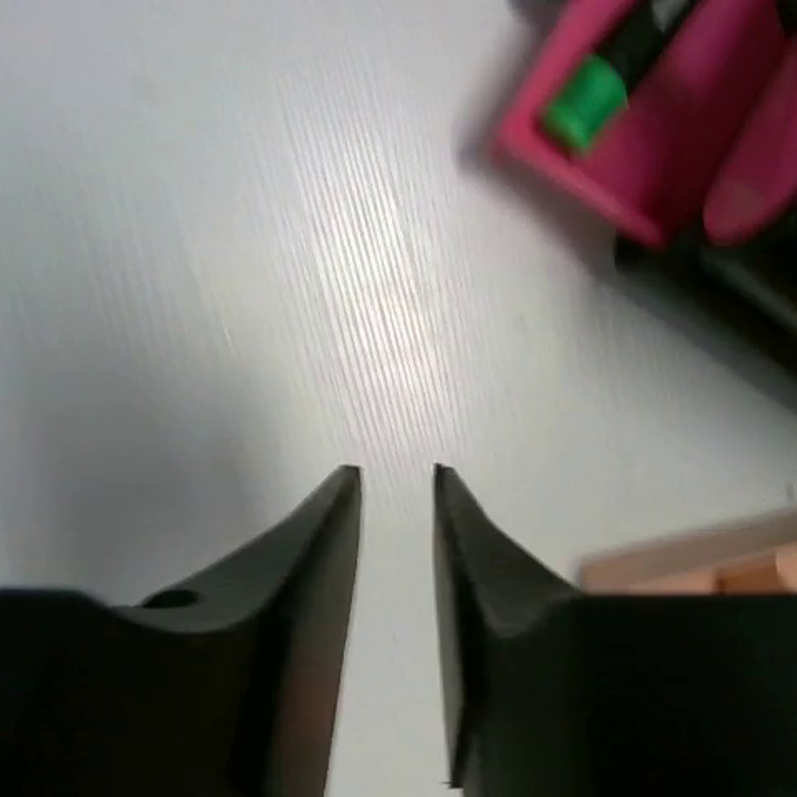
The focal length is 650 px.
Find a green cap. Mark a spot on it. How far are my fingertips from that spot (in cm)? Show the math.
Where the fingertips would meet: pixel (396, 480), depth ≈ 14.9 cm
Green cap: pixel (591, 98), depth ≈ 27.7 cm
Forward = object depth − fingertip depth = 27.7 − 14.9 = 12.8 cm
Right of the fingertips ≈ 7.8 cm
Down from the fingertips ≈ -14.9 cm
Total distance = √(forward² + right² + down²) = √(12.8² + 7.8² + (-14.9)²) = 21.1 cm
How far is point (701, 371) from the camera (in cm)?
33.6
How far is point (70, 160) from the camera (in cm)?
25.4
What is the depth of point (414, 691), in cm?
31.8
